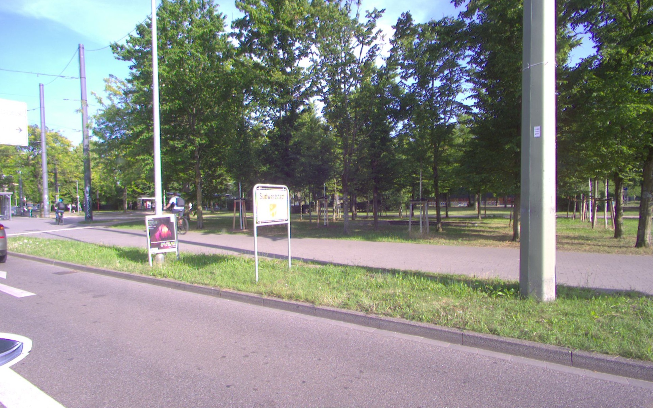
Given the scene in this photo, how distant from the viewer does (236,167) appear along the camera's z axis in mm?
16284

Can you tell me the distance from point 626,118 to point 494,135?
2.92 meters

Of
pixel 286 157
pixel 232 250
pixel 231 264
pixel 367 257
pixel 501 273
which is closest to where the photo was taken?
pixel 501 273

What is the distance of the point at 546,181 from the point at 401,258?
12.8ft

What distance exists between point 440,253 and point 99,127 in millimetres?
23135

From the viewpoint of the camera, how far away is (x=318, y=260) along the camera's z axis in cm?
774

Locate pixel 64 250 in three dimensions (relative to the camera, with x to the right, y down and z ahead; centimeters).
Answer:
(-858, 126, 1090)

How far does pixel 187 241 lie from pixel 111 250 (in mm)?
2353

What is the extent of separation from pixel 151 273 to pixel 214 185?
47.2 feet

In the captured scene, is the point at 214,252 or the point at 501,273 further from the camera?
the point at 214,252

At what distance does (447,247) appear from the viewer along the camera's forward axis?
9402mm

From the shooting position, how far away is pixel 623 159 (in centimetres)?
983

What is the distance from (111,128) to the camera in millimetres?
20698

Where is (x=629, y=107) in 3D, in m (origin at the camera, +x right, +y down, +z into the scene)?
(6.24, -2.04, 6.89)

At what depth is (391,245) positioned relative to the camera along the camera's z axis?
9955mm

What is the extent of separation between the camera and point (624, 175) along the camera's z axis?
10.8 metres

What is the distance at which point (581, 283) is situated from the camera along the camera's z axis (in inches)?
214

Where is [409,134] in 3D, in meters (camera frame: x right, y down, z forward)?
(2.84, -2.47, 11.41)

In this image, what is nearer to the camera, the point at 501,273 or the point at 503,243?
the point at 501,273

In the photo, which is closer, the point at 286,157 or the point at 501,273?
the point at 501,273

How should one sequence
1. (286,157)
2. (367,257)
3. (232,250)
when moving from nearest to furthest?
(367,257), (232,250), (286,157)

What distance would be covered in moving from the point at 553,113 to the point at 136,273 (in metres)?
8.26

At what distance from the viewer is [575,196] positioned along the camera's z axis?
8.59 meters
